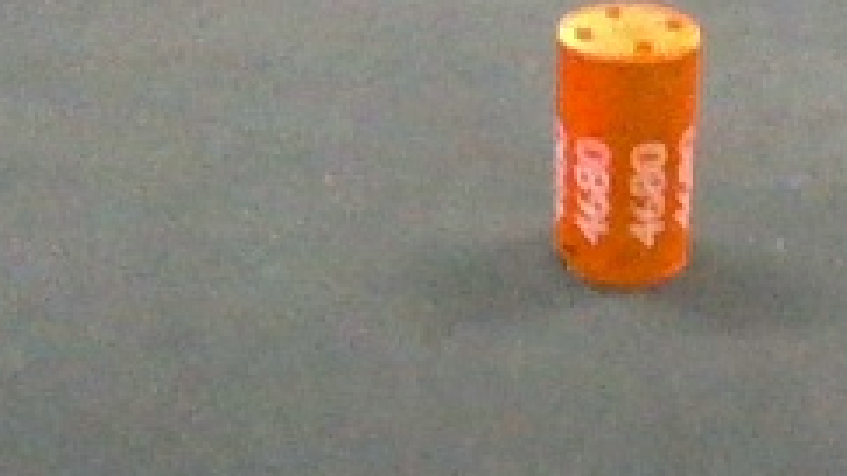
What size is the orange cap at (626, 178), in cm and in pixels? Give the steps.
Real span: about 9.3 cm
Opposite edges: (625, 289), (630, 2)
Span in the image = sqrt((630 - 625)^2 + (289 - 2)^2) = 287 px
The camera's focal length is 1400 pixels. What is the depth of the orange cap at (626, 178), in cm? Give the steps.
Depth = focal length * real span / span in the image = 1400 * 9.3 / 287 = 45.4 cm
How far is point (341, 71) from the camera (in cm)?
63.0
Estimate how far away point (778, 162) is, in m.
0.553
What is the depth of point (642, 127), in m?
0.435
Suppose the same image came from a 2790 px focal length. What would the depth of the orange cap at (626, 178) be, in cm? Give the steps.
Depth = focal length * real span / span in the image = 2790 * 9.3 / 287 = 90.4 cm
